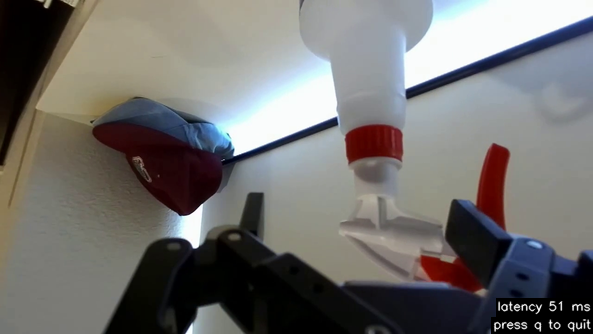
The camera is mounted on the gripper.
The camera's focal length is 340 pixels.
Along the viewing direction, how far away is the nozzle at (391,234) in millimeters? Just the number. 186
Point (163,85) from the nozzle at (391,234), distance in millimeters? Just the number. 522
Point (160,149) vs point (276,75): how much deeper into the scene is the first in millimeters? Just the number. 95
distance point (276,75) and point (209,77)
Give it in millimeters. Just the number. 112
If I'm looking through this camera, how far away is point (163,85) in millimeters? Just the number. 586
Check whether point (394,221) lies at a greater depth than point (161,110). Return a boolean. False
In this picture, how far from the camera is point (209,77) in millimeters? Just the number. 563
